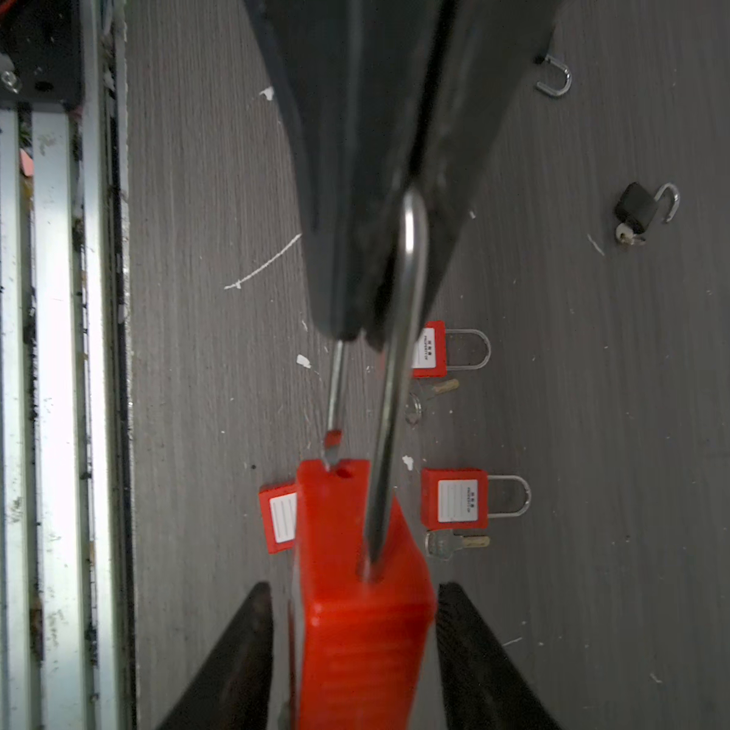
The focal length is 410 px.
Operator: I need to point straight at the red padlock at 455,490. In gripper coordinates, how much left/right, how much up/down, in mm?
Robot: right 72 mm / down 118 mm
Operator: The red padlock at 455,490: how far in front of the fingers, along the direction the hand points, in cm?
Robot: 16.3 cm
